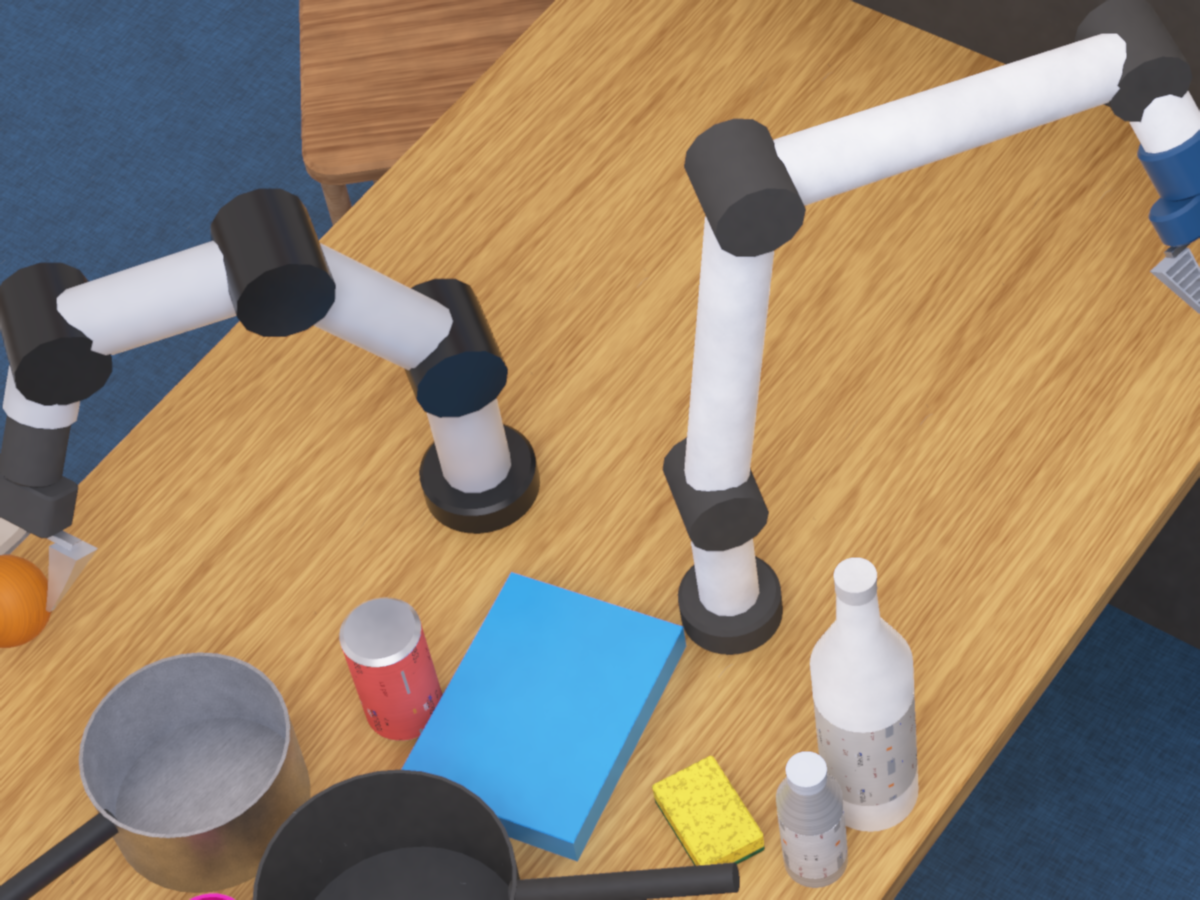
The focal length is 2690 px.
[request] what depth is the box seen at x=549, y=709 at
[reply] 2.19m
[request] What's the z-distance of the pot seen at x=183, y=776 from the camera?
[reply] 2.22m
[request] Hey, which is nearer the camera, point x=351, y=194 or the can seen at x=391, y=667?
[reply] The can seen at x=391, y=667
